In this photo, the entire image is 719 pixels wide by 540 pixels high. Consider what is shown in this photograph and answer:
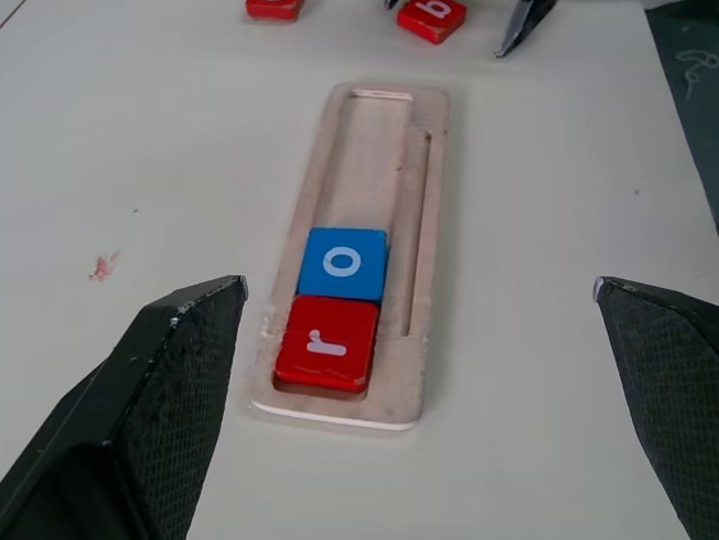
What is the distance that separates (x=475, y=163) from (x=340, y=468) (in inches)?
5.57

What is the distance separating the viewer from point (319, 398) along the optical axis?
168 mm

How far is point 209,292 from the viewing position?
8.5 cm

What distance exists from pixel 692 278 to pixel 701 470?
0.493 ft

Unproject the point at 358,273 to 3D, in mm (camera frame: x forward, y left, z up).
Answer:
(189, 0, -1)

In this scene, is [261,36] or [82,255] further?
[261,36]

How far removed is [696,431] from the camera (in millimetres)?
70

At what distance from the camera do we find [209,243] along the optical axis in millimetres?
203

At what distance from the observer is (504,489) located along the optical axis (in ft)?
0.509

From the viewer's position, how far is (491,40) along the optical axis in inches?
10.72

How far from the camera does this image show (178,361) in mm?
72

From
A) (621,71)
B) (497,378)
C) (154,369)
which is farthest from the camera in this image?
(621,71)

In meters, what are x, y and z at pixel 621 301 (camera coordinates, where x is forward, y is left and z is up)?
(0.091, -0.048, -0.006)

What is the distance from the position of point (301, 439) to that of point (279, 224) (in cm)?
8.6

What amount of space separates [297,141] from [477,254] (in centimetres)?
9.6

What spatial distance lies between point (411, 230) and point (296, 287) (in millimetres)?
51

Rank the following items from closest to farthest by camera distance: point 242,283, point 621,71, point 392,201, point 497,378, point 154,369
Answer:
1. point 154,369
2. point 242,283
3. point 497,378
4. point 392,201
5. point 621,71

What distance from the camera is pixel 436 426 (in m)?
0.168

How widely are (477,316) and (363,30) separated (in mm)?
178

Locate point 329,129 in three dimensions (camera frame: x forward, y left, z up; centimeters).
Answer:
(22.9, 1.4, 6.4)

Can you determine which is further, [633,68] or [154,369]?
[633,68]

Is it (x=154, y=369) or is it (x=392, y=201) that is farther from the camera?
(x=392, y=201)

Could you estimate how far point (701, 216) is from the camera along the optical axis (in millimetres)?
209
